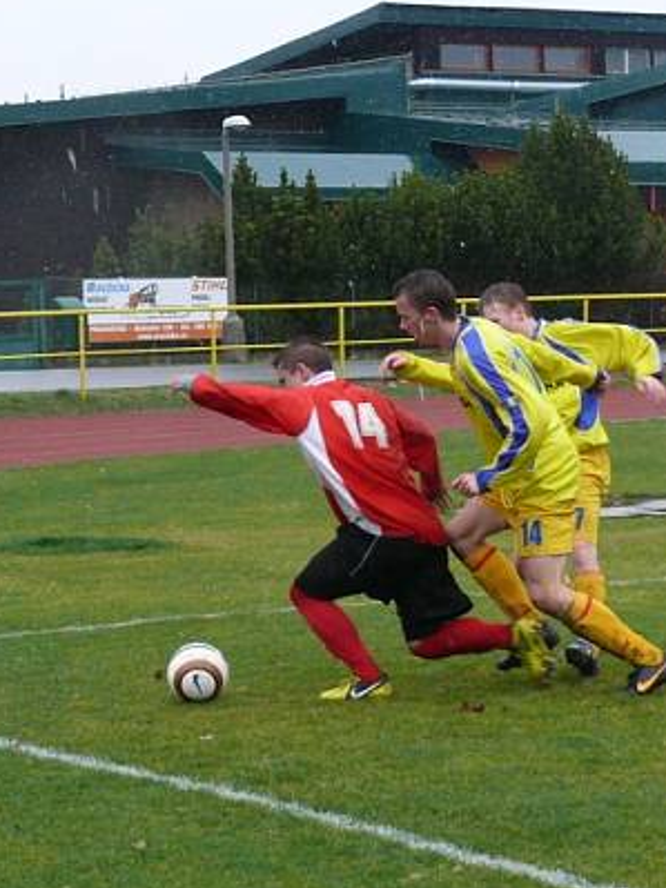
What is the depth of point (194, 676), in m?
9.734
